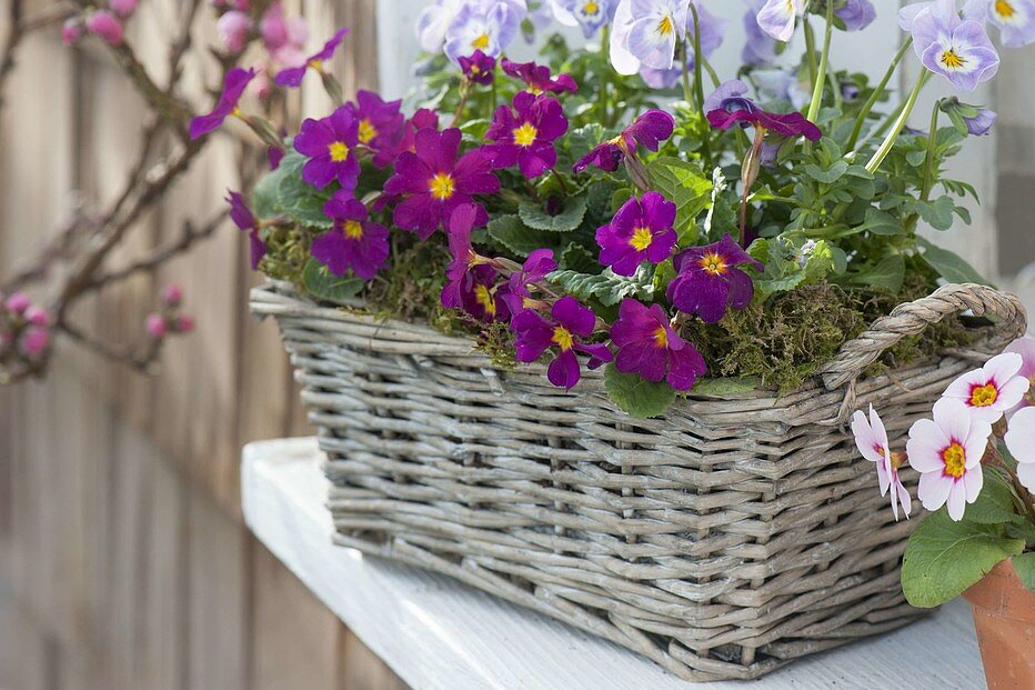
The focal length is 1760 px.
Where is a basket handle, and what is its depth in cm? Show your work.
Location: (920, 322)
Edge pixels: (820, 371), (1015, 296)
Span in pixels = √((1015 - 820)² + (371 - 296)²) = 209 px
True span ≈ 8.4 cm
Distance = focal length · true span / span in pixels = 1760 · 8.4 / 209 = 70.7 cm
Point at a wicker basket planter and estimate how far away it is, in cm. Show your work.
Location: (624, 486)
Edge pixels: (319, 437), (905, 529)
Span in pixels = √((905 - 319)² + (529 - 437)²) = 593 px
True span ≈ 26.2 cm
Distance = focal length · true span / span in pixels = 1760 · 26.2 / 593 = 77.8 cm
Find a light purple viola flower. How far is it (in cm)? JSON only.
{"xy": [655, 11], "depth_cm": 75.1}
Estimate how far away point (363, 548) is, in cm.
90.4
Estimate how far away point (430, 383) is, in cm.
82.4
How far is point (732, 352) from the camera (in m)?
0.708
